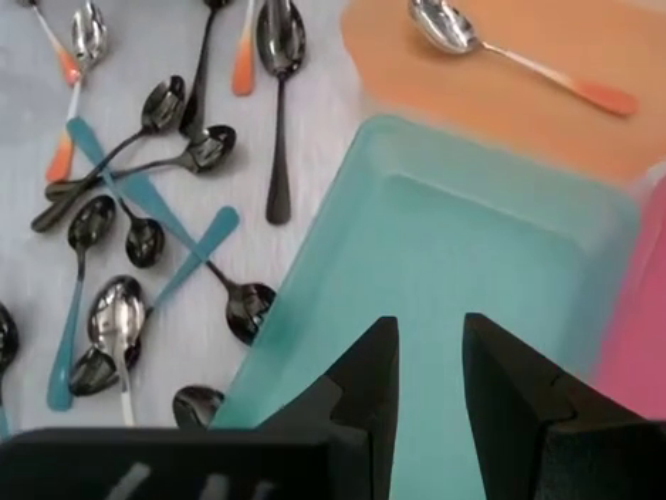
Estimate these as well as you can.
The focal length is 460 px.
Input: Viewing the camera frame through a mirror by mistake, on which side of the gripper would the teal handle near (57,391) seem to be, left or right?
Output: right
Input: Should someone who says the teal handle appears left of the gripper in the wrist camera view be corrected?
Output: no
